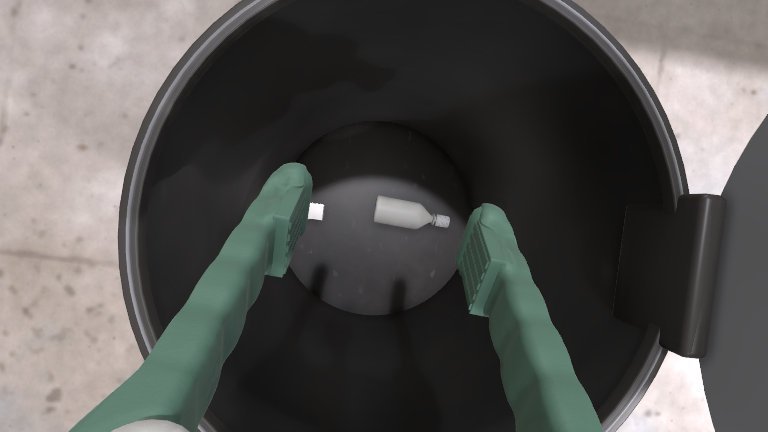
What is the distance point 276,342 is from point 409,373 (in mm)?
106

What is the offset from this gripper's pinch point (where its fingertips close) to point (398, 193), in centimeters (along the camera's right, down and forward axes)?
(1.6, -2.9, 31.7)

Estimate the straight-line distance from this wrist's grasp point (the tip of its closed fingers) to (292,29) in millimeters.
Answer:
106

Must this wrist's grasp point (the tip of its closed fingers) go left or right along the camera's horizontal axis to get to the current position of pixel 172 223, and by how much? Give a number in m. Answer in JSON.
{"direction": "left", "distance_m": 0.105}

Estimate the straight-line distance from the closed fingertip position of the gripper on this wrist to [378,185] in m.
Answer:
0.318

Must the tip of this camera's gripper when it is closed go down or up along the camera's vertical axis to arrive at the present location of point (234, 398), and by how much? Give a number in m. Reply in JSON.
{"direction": "down", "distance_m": 0.087}

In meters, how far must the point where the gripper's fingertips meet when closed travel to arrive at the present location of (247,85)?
0.112

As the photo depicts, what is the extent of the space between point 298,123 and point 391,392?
23.4 cm

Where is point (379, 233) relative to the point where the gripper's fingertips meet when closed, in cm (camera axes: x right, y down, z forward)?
(-0.7, 1.9, 31.7)

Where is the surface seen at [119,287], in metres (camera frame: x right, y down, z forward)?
(-0.321, 0.087, 0.497)

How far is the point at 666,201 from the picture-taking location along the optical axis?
18.8cm

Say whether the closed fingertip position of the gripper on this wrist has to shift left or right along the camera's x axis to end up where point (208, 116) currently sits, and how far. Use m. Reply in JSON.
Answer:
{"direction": "left", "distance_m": 0.089}

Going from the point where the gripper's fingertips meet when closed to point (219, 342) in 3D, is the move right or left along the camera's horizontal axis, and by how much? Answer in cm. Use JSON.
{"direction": "left", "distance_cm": 3.9}

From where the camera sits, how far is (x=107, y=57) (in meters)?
0.489

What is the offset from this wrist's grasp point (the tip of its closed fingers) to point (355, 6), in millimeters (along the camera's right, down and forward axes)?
(-15, -105, 25)

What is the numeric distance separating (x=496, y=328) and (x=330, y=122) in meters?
0.348

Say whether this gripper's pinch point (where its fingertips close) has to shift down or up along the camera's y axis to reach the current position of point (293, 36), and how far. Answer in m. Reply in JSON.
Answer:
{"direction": "up", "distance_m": 0.093}

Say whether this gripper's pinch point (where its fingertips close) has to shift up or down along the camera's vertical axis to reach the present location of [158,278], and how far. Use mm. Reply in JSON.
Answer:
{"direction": "down", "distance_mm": 26}

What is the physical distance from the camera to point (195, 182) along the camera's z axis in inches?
8.70

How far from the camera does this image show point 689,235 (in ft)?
0.574
